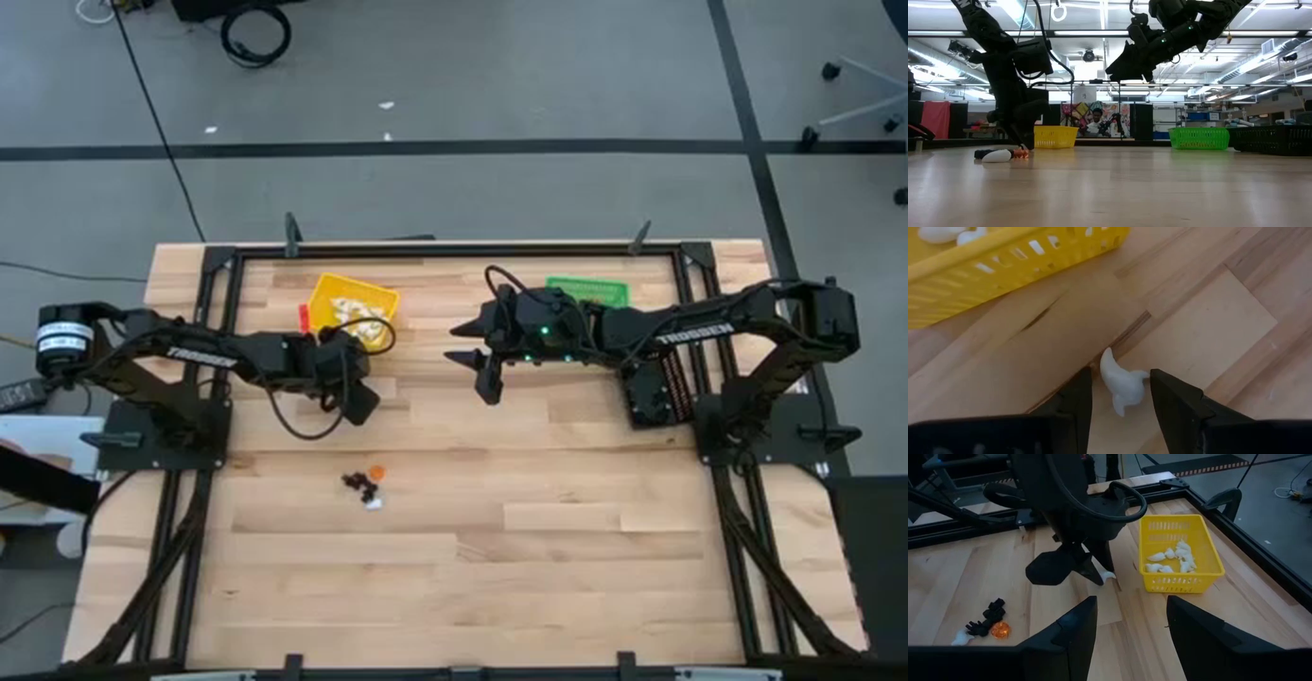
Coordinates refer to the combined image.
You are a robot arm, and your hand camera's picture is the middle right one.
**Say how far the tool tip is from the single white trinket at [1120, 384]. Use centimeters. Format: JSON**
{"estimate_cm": 1.0}

